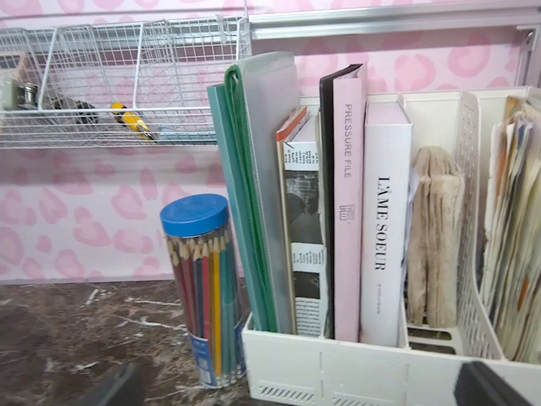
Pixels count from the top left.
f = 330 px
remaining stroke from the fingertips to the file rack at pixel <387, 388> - 14.7 centimetres.
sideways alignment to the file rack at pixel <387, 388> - Right: 8.9 centimetres.
